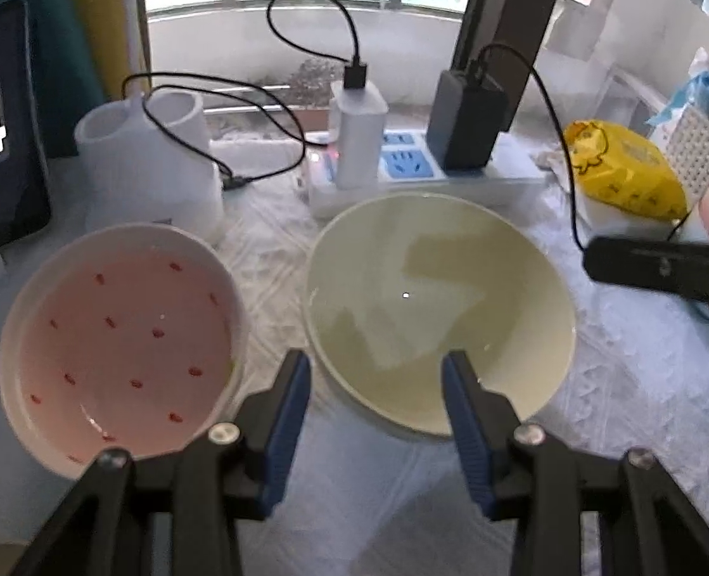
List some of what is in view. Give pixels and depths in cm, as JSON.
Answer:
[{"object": "cream bowl", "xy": [439, 314], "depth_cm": 22.1}, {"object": "pink bowl", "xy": [120, 355], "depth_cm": 17.8}]

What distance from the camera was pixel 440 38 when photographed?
152.8 cm

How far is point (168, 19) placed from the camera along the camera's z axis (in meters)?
1.221

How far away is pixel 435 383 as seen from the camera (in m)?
0.199

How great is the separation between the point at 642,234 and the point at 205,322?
1.149 ft

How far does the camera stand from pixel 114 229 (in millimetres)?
164

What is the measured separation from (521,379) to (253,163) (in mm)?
239

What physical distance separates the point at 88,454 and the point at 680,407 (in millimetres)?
347

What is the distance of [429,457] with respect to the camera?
0.576 ft

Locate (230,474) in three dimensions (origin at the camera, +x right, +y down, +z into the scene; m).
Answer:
(-0.027, 0.041, 0.074)

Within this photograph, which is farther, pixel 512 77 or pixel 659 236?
pixel 512 77

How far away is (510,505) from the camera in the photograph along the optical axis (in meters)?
0.067

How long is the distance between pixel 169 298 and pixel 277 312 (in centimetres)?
6.1

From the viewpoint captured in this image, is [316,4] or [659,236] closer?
[659,236]

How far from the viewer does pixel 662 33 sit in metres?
1.379

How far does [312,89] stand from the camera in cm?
141.0

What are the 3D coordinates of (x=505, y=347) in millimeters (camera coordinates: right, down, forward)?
(76, 31, 185)

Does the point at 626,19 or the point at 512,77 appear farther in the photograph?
the point at 626,19
